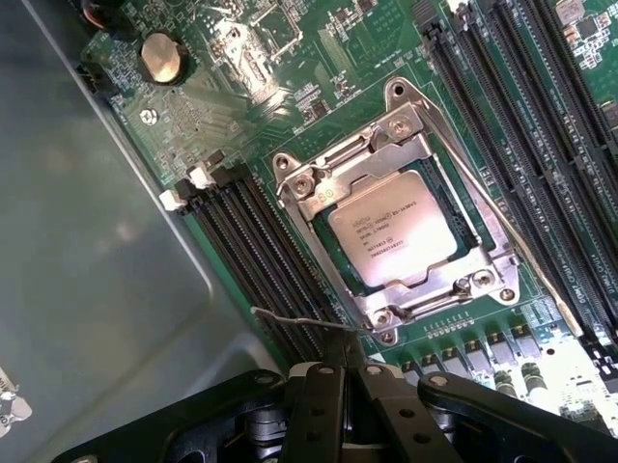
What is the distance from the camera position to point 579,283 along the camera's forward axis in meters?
0.143

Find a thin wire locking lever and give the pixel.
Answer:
(301, 320)

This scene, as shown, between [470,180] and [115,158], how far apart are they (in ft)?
0.512

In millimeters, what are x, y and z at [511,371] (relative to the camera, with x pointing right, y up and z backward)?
(89, -60, -165)

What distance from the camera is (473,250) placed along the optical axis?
14.7 centimetres

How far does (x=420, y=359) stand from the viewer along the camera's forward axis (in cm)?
17.8

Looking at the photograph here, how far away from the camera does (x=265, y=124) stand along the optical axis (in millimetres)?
164

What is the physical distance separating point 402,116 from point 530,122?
44 millimetres

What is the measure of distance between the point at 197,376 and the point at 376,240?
96 mm

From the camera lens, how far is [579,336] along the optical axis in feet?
0.490

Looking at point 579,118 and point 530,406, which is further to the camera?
point 579,118

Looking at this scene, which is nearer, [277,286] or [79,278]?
[79,278]

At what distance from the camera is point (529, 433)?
0.258 feet

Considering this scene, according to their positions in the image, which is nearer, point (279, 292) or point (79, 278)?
point (79, 278)

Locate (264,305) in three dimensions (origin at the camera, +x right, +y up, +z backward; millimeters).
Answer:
(-22, -35, -190)

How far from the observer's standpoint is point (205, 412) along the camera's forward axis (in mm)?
88

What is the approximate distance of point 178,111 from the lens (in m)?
0.174

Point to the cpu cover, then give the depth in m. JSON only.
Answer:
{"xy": [328, 188], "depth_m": 0.156}

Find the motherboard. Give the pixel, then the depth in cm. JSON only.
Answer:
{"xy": [223, 107], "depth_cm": 16.7}
